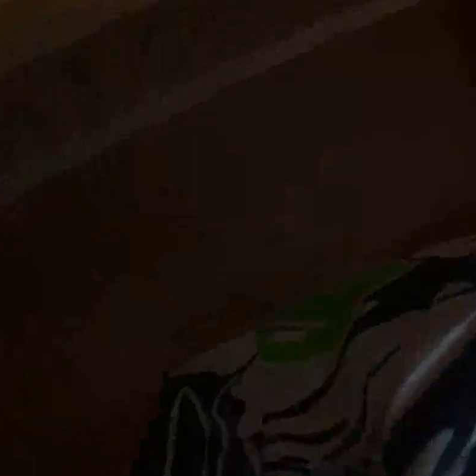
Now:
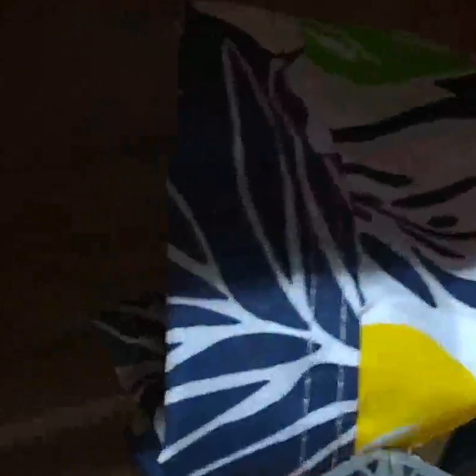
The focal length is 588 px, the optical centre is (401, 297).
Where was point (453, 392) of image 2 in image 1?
moved
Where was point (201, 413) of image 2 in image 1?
moved
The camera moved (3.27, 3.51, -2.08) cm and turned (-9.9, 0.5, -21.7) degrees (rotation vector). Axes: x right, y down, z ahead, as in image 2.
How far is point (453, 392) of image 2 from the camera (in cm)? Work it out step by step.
Match in image 1: it moved, so can't triangulate
Depth ≈ 12.2 cm
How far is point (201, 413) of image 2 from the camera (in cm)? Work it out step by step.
Match in image 1: it moved, so can't triangulate
Depth ≈ 12.0 cm
